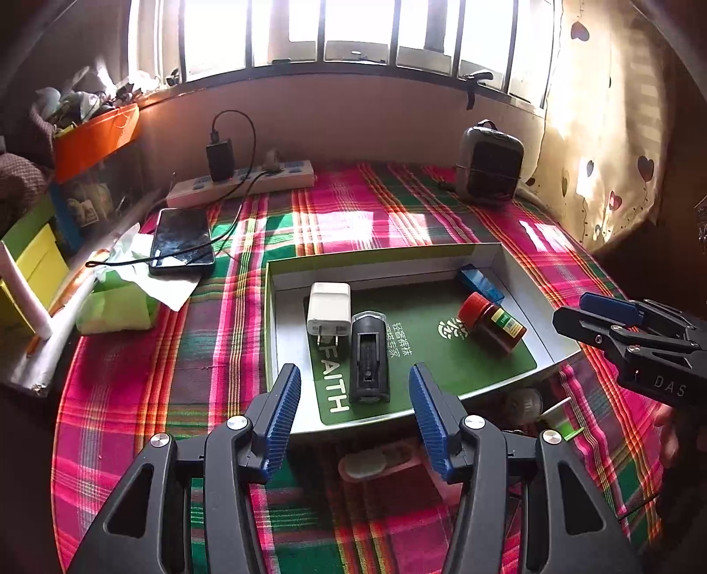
Tell me the distance between the black battery charger seen at (370, 353) and the shallow box lid seen at (508, 281).
A. 0.09 metres
B. 0.18 metres
B.
Please give distance of the power strip seen at (247, 184) from the white plug adapter seen at (329, 304).
A. 0.30 metres
B. 0.60 metres
A.
How far is the shallow box lid seen at (508, 281) from me, looking through this camera?
A. 0.26 metres
B. 1.03 metres
C. 0.52 metres
D. 0.13 metres
A.
Which of these is closer to the viewer: the power strip seen at (247, 184) or the phone seen at (182, 242)?
A. the phone
B. the power strip
A.
What's the z-distance of the black battery charger seen at (370, 353) from the camera?
A. 0.18 metres
B. 0.13 metres
A.
Which object lies further away from the lens, the small fan seen at (488, 163) or the white plug adapter seen at (329, 304)?
A. the white plug adapter
B. the small fan
B.
What is the range offset of point (288, 357) behind point (455, 431)?
A. 0.06 metres
B. 0.13 metres
B.
Next: depth of point (268, 152) minus depth of point (365, 500).
A. 0.28 metres
B. 0.65 metres
C. 0.99 metres
D. 0.42 metres
A.
